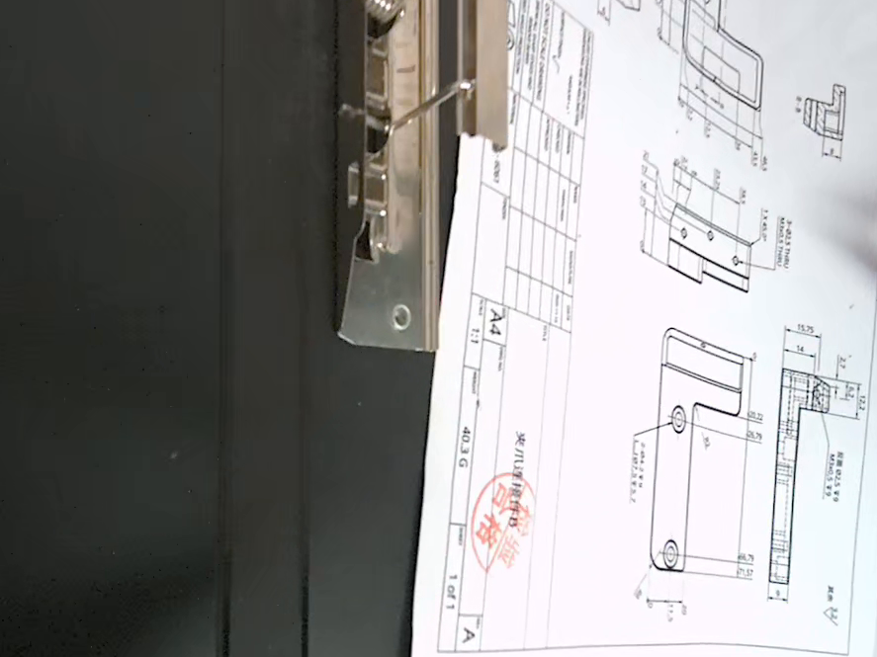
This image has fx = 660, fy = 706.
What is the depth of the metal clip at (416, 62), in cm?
13.4
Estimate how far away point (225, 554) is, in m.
0.117
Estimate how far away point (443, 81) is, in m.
0.140
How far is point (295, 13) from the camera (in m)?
0.129
